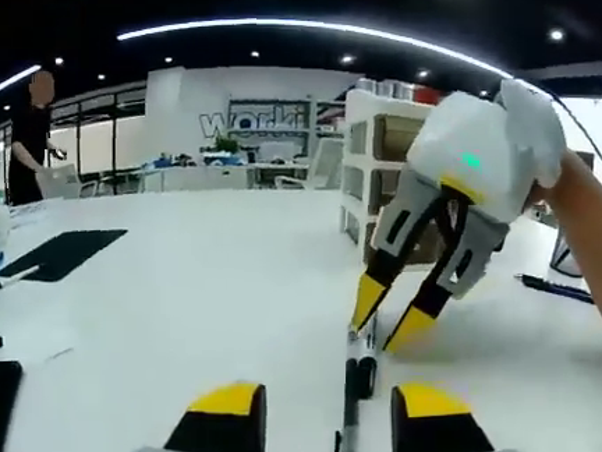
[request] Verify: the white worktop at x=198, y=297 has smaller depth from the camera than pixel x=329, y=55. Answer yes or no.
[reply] Yes.
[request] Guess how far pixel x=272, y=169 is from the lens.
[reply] 2794mm from the camera.
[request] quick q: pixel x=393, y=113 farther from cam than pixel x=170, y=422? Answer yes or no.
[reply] Yes.
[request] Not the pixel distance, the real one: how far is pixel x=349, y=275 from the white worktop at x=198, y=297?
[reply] 190mm
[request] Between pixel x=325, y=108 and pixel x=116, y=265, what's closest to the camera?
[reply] Pixel x=116, y=265 is closer to the camera.
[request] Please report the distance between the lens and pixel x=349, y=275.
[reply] Estimated at 374mm.
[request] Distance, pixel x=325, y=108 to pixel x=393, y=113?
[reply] They're about 5058mm apart.
